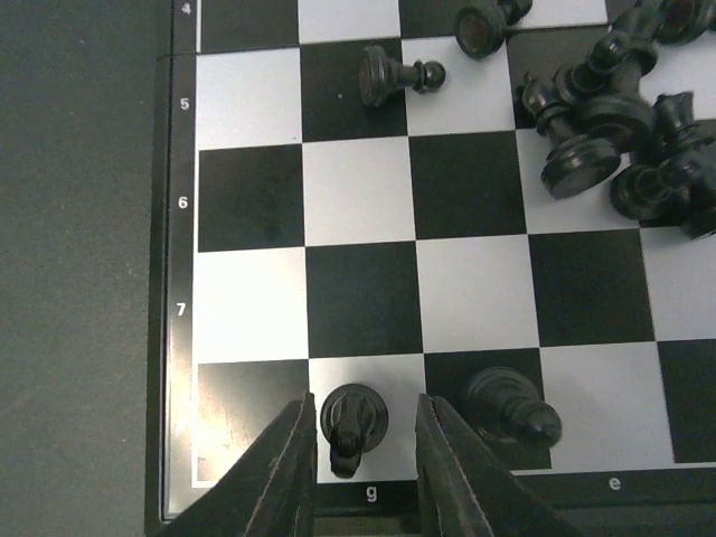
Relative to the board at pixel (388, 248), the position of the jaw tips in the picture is lower.
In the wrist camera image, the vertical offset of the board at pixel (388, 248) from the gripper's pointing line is 2.3 cm up.
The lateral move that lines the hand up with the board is 0.6 cm to the right.
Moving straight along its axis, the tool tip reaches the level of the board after 4.3 cm.
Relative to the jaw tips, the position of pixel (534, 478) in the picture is lower.
